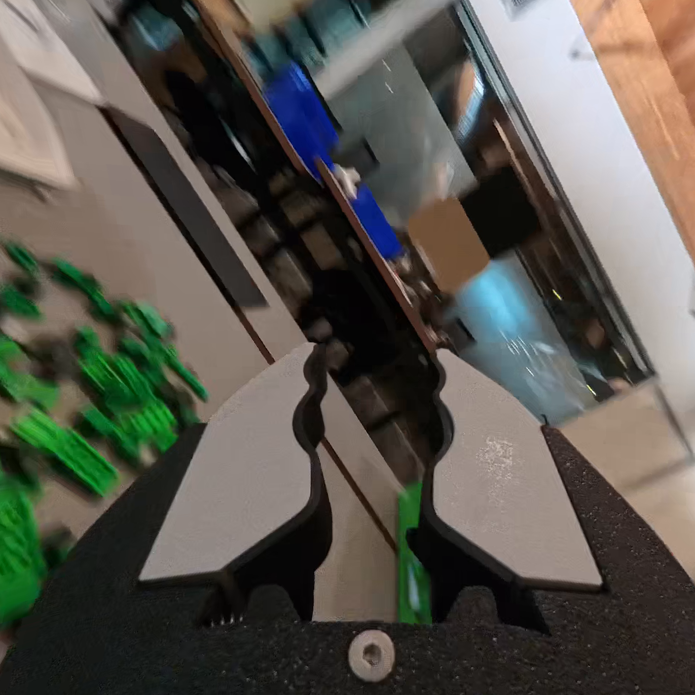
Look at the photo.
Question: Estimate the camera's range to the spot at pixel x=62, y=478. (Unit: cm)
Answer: Around 19.0 cm

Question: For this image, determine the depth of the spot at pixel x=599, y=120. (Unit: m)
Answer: Around 3.339 m

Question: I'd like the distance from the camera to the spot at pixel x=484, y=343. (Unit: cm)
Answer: Around 387.8 cm

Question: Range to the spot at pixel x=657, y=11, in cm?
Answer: Around 302.7 cm

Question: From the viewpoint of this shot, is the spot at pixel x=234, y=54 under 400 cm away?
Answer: Yes

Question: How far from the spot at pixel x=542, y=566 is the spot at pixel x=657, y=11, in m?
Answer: Around 4.524 m

